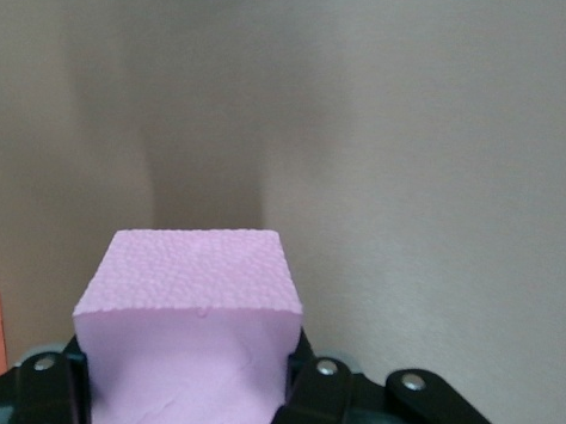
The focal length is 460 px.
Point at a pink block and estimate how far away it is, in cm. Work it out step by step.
Position in the image: (189, 314)
Edges: (78, 338), (297, 338)
Apparent size = 297 − 78 = 219 px
True size ≈ 5.7 cm
Distance = focal length × true size / apparent size = 460 × 5.7 / 219 = 12.0 cm
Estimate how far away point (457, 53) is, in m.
0.221
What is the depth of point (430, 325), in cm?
23.7
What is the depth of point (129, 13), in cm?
25.1
